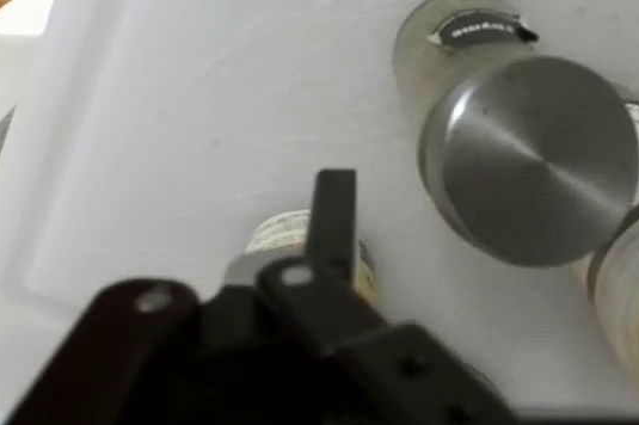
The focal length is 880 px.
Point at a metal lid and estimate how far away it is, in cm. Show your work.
Position in the image: (530, 146)
Edge pixels: (433, 196), (633, 129)
Size in the image = sqrt((633 - 433)^2 + (196 - 129)^2) = 211 px
Physical size: about 4.4 cm
Depth = focal length * physical size / size in the image = 880 * 4.4 / 211 = 18.4 cm
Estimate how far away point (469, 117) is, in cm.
18.0
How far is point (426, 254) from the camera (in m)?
0.298
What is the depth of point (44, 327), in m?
0.307
